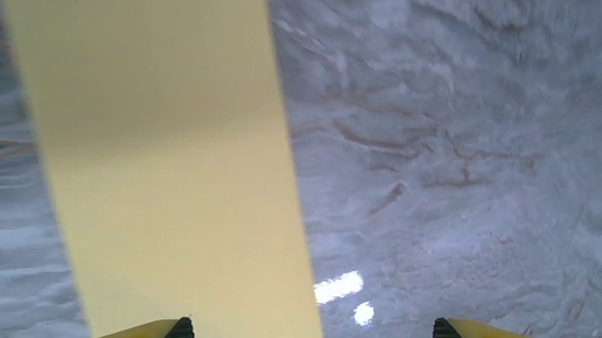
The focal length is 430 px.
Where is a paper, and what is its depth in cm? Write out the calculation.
Position in the image: (149, 76)
Opposite edges: (60, 223), (295, 183)
Apparent size = √((295 − 60)² + (223 − 183)²) = 238 px
Actual size ≈ 9.6 cm
Distance = focal length × actual size ÷ apparent size = 430 × 9.6 ÷ 238 = 17.3 cm
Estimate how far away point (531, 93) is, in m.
0.25
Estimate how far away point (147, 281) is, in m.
0.18
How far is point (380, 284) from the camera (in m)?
0.22
